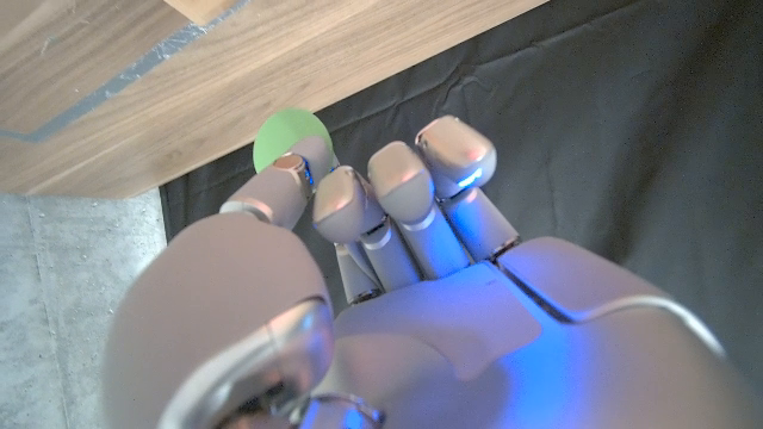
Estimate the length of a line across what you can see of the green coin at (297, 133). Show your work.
Physical size ≈ 3.4 cm
Edges: (254, 145), (323, 126)
Apparent size = √((323 − 254)² + (145 − 126)²) = 72 px
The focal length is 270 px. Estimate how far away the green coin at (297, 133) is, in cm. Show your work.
Depth = focal length × physical size / apparent size = 270 × 3.4 / 72 = 12.8 cm
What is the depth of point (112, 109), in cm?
37.4
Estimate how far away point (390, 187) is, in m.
0.08
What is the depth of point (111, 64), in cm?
31.1
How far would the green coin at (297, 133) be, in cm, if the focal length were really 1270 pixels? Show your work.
Depth = focal length × physical size / apparent size = 1270 × 3.4 / 72 = 60.0 cm
